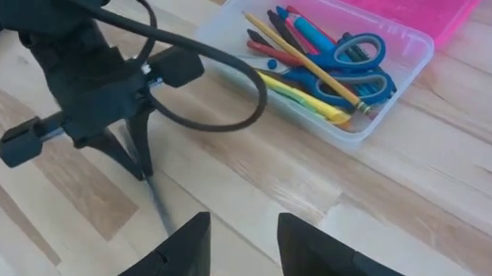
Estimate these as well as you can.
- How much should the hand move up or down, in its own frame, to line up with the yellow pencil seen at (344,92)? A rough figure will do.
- 24 millimetres up
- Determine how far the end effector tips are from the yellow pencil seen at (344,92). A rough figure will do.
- 227 millimetres
